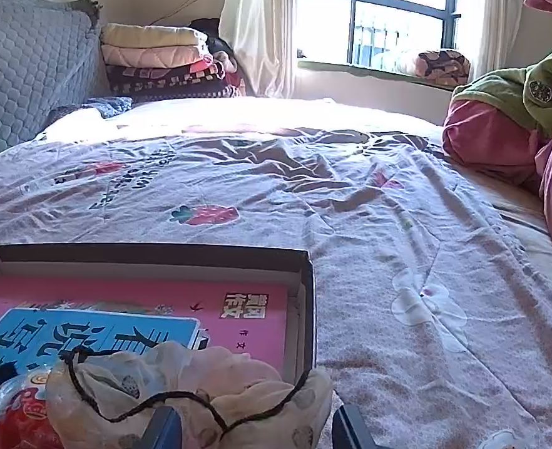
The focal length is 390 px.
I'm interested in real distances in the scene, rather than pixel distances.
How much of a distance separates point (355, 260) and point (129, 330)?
206 millimetres

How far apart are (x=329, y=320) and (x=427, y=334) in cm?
7.0

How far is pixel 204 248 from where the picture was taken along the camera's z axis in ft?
0.970

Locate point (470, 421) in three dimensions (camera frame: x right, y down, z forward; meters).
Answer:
(0.111, 0.103, 0.173)

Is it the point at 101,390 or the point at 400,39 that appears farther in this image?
the point at 400,39

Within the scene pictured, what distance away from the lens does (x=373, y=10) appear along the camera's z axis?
3.071 metres

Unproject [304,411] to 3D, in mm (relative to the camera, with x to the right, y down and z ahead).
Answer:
(9, 57, 109)

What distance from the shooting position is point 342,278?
314 millimetres

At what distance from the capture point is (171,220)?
16.37 inches

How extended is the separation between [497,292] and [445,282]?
0.052m

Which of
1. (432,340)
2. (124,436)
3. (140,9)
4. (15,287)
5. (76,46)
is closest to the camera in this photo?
(124,436)

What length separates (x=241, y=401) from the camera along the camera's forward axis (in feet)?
0.378

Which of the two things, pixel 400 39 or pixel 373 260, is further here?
pixel 400 39

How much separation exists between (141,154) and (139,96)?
1320 mm

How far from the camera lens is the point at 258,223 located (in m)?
0.419

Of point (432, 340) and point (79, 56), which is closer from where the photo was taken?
point (432, 340)

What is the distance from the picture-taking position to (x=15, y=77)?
995 mm

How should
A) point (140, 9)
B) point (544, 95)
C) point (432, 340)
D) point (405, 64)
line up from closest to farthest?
1. point (432, 340)
2. point (544, 95)
3. point (140, 9)
4. point (405, 64)

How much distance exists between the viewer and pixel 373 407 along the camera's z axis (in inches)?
7.21

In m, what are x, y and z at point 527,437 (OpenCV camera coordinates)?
(0.147, 0.109, 0.159)

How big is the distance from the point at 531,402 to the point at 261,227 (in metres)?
0.307

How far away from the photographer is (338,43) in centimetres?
317.2

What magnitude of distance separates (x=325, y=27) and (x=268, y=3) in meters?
0.975
